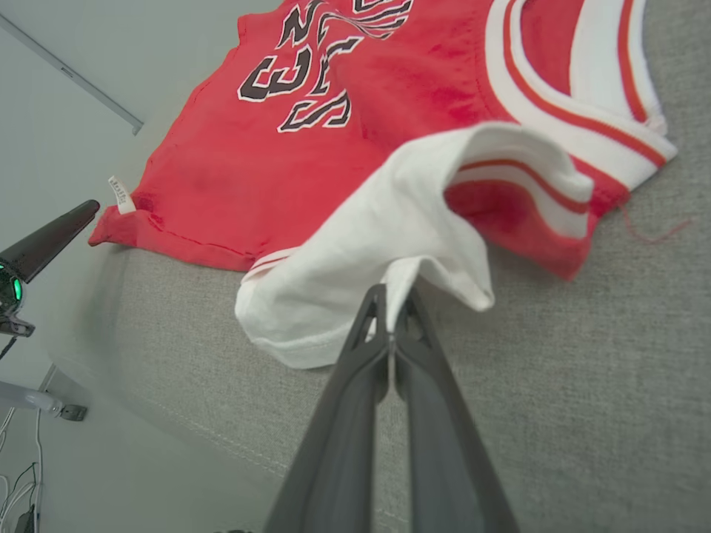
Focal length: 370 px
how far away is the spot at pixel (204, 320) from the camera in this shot roughly 0.242 meters
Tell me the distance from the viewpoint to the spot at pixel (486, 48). roughly 0.153 meters
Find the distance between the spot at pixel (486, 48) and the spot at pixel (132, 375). roughly 0.331 meters
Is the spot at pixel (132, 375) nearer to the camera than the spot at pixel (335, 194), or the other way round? the spot at pixel (335, 194)
